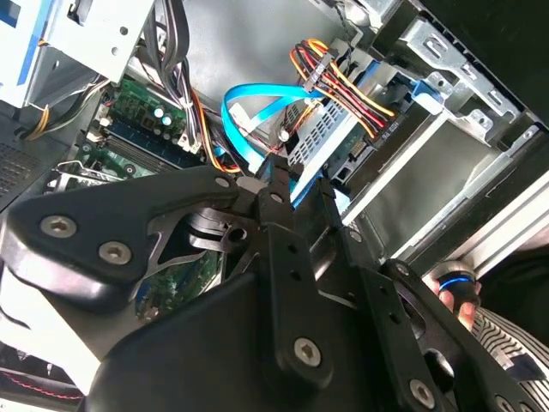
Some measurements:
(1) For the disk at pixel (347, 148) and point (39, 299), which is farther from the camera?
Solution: The disk at pixel (347, 148).
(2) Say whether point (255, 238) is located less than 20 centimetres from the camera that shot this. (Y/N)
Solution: Y.
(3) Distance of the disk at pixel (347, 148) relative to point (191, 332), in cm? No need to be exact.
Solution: ~16 centimetres.
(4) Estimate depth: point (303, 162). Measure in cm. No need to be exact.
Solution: ~23 centimetres.
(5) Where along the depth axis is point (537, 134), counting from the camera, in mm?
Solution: ~184 millimetres.
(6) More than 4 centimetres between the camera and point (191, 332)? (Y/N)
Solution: Y.
